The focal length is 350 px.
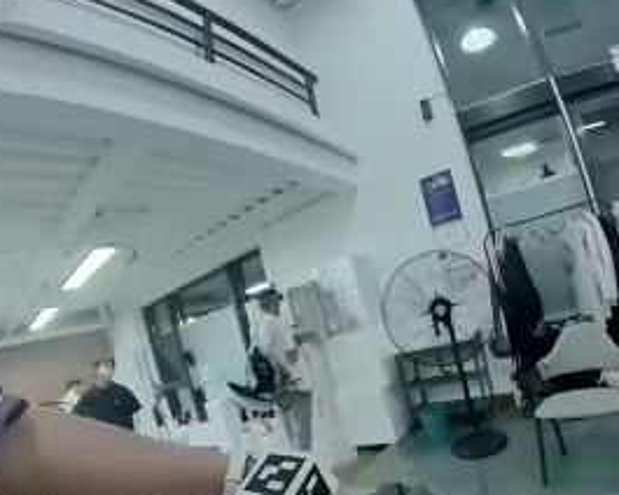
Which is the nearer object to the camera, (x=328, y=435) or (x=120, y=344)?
(x=328, y=435)

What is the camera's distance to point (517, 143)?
294.1 cm

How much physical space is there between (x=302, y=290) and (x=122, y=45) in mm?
2383

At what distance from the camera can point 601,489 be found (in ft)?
3.545

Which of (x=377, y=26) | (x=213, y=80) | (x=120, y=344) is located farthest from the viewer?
(x=120, y=344)

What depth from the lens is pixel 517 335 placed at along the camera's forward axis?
2474 mm

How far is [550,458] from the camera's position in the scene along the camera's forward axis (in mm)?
1568

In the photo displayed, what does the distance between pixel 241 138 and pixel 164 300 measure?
424.3cm

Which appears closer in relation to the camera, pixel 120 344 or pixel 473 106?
pixel 473 106

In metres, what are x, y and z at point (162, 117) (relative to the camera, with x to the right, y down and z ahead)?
(-0.826, -0.721, 1.971)

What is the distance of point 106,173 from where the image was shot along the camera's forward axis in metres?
2.499

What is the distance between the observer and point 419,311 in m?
2.429

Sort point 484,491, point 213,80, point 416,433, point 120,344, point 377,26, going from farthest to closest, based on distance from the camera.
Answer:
point 120,344 > point 377,26 > point 416,433 > point 213,80 > point 484,491

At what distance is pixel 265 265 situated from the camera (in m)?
4.298

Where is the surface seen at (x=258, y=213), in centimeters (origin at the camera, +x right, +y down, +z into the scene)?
(-61.0, -40.2, 430.3)

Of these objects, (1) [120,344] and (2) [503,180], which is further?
(1) [120,344]

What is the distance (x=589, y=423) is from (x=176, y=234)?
15.351 feet

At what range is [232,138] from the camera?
7.766 feet

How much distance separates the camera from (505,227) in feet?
9.147

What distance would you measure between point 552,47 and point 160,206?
13.627ft

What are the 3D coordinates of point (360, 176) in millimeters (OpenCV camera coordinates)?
(499, -727, 3557)

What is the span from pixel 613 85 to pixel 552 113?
644 mm

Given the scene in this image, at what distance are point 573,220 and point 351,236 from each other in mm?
2089
